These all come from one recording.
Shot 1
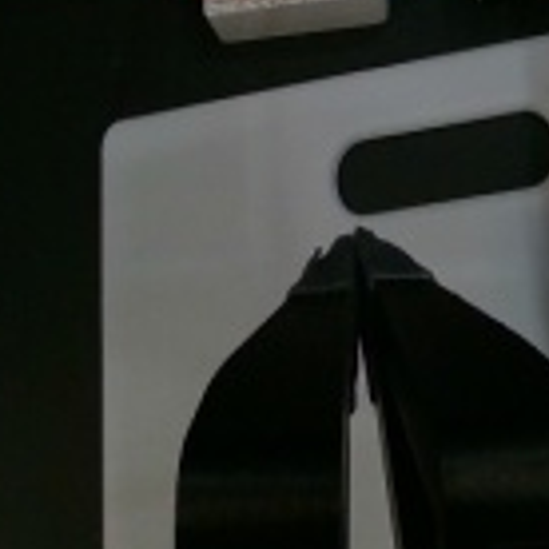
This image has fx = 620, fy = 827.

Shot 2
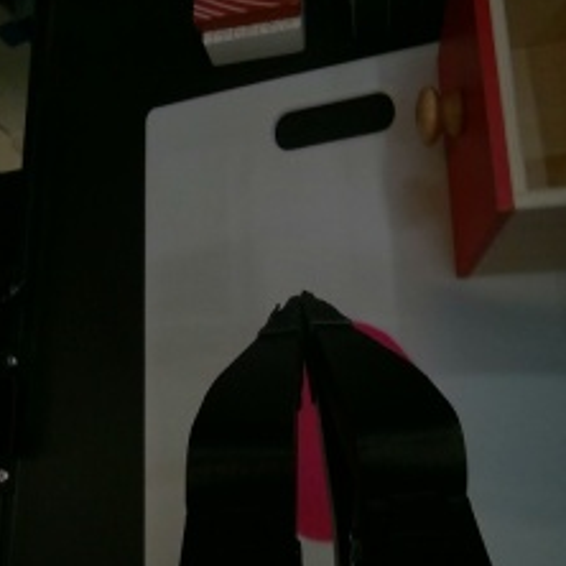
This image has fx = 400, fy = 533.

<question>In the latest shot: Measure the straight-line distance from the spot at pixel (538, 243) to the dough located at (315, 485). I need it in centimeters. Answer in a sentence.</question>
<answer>The distance separating the spot at pixel (538, 243) and the dough located at (315, 485) is roughly 14.3 cm.</answer>
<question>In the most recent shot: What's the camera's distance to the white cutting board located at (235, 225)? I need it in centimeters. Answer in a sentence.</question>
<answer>Seen from the camera, the white cutting board located at (235, 225) lies at a depth of 25.8 cm.</answer>
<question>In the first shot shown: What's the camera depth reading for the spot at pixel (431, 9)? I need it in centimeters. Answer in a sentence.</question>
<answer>The distance between the lens and the spot at pixel (431, 9) is 22.8 cm.</answer>
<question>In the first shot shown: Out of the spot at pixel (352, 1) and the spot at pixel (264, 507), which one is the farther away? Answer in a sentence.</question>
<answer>Of the pair the spot at pixel (352, 1) and the spot at pixel (264, 507), the one farther out is the spot at pixel (352, 1).</answer>
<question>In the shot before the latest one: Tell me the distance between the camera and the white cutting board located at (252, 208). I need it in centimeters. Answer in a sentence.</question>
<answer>The range from the camera to the white cutting board located at (252, 208) is 23.7 cm.</answer>
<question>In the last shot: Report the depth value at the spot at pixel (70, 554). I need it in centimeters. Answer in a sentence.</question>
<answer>The camera's distance to the spot at pixel (70, 554) comes out to 24.1 cm.</answer>
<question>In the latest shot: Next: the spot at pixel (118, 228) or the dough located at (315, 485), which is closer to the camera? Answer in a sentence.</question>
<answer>Between the dough located at (315, 485) and the spot at pixel (118, 228), the nearer to the camera turns out to be the dough located at (315, 485).</answer>
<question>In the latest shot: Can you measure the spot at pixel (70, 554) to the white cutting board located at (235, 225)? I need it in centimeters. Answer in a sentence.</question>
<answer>The distance of the spot at pixel (70, 554) from the white cutting board located at (235, 225) is about 18.1 cm.</answer>
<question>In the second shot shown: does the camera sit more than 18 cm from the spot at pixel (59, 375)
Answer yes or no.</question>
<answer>yes</answer>
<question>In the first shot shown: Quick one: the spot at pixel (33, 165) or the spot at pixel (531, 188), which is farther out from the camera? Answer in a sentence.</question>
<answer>Checking the spot at pixel (531, 188) against the spot at pixel (33, 165), the farther from the camera turns out to be the spot at pixel (33, 165).</answer>
